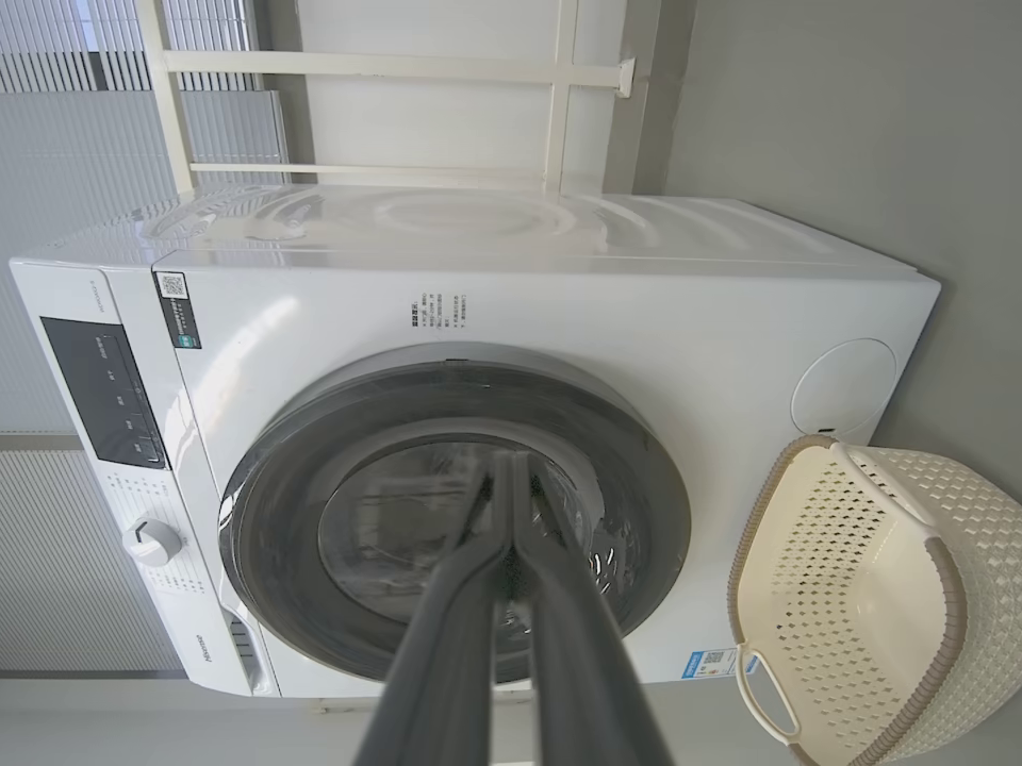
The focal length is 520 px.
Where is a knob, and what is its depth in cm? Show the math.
Location: (149, 538)
Endpoints: (133, 523), (169, 560)
Apparent size = sqrt((169 - 133)^2 + (560 - 523)^2) = 52 px
Real size: about 5.3 cm
Depth = focal length * real size / apparent size = 520 * 5.3 / 52 = 53.0 cm
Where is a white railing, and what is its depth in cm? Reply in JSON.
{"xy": [556, 72], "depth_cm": 96.3}
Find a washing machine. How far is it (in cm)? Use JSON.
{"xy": [314, 338], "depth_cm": 43.0}
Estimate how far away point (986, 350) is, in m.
0.426
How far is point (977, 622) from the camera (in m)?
0.310
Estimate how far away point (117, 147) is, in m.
1.065
